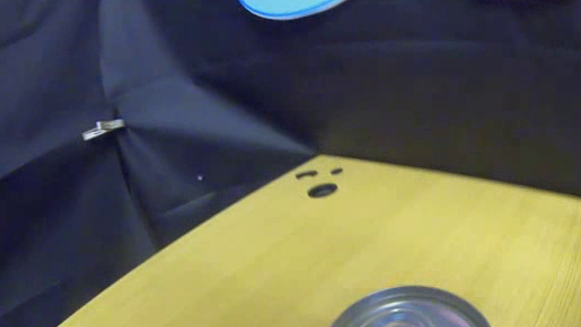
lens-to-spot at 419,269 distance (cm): 35.3
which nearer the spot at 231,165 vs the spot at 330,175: spot at 330,175
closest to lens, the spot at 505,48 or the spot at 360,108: spot at 505,48
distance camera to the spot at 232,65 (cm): 69.4
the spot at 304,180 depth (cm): 72.5
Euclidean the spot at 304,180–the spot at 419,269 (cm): 40.0
